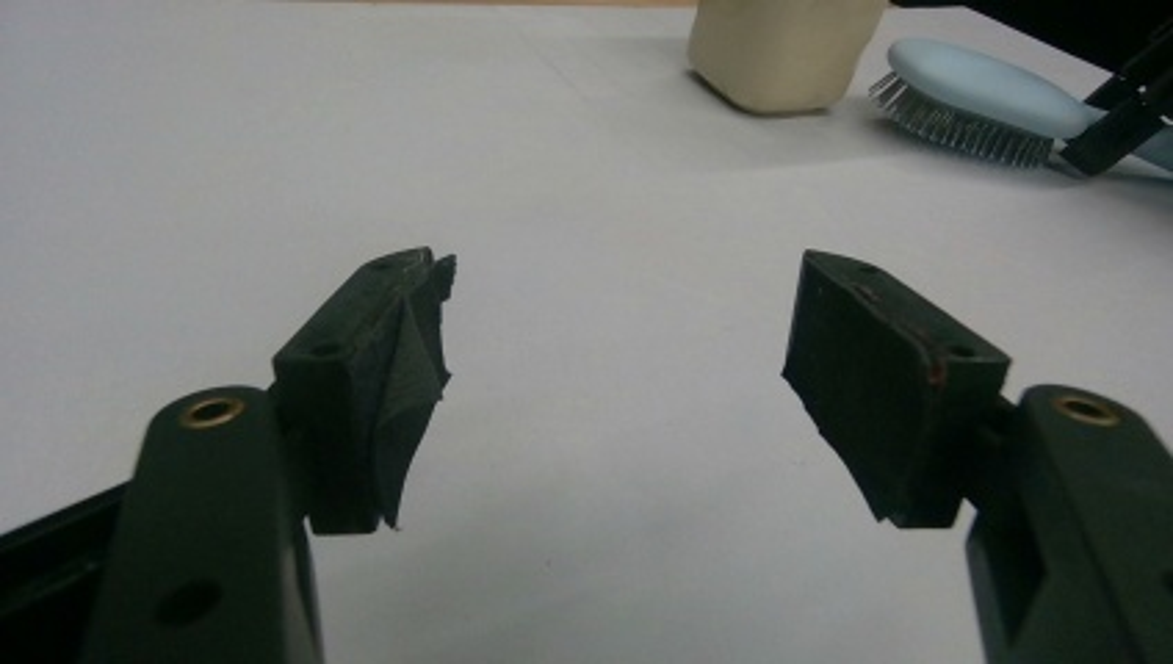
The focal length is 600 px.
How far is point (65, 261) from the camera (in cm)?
18.2
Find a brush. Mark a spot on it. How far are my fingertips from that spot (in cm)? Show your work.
Where the fingertips would meet: pixel (613, 306), depth: about 10.8 cm
Brush: pixel (958, 98), depth: about 31.6 cm
Ahead = object depth - fingertip depth = 31.6 - 10.8 = 20.8 cm
Right of the fingertips: about 19.2 cm
Down from the fingertips: about -12.0 cm
Total distance = sqrt(ahead^2 + right^2 + down^2) = sqrt(20.8^2 + 19.2^2 + (-12.0)^2) = 30.7 cm
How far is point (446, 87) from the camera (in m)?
0.314
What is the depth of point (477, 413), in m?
0.165
